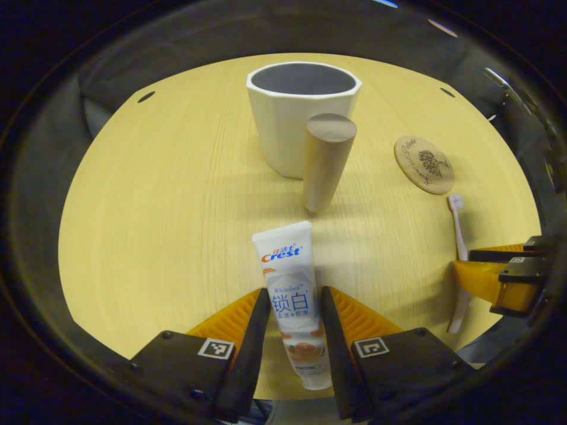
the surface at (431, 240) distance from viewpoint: 15.6 cm
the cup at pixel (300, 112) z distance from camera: 10.4 cm
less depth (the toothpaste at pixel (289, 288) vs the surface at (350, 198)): The toothpaste at pixel (289, 288)
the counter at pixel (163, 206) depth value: 19.0 cm
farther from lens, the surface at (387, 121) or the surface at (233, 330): The surface at (387, 121)
